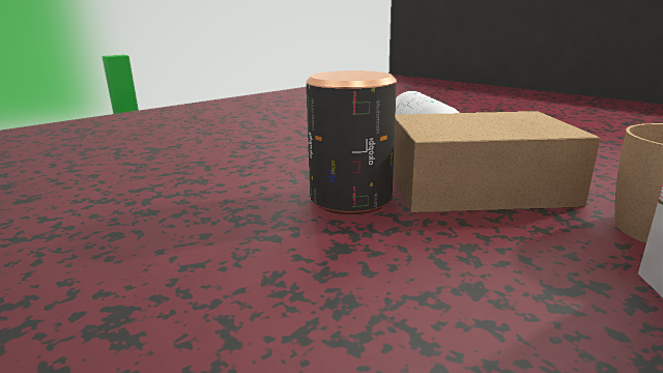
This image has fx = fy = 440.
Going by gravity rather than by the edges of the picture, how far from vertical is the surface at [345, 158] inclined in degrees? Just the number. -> 0
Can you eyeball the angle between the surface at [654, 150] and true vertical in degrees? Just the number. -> 0
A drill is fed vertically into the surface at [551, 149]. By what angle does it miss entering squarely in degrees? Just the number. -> 90
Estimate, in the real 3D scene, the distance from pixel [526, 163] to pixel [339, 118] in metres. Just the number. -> 0.158
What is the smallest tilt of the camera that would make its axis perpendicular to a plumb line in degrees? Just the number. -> 21
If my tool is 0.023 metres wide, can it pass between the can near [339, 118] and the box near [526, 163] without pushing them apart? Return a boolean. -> false
